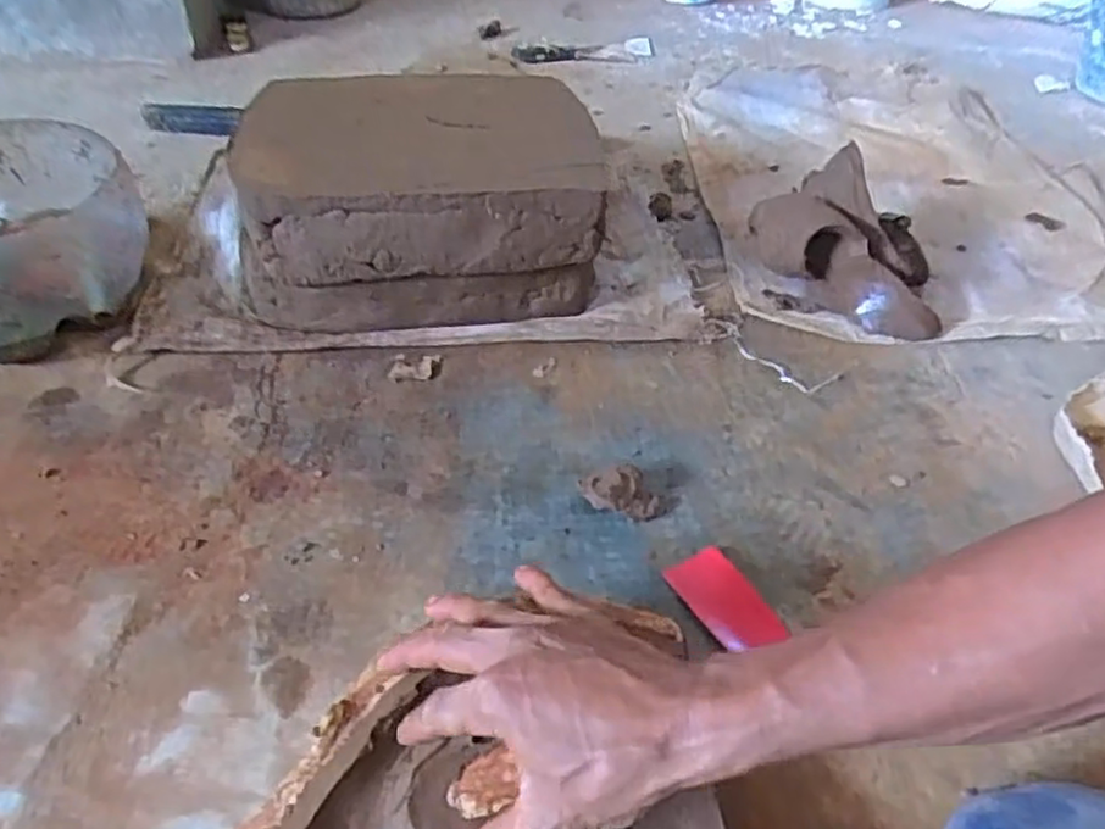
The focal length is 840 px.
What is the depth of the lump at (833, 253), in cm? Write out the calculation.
Endpoints: (811, 170), (925, 340)
Real span ≈ 20.0 cm
Span in pixels = sqrt((925 - 811)^2 + (340 - 170)^2) = 205 px
Depth = focal length * real span / span in pixels = 840 * 20.0 / 205 = 82.0 cm
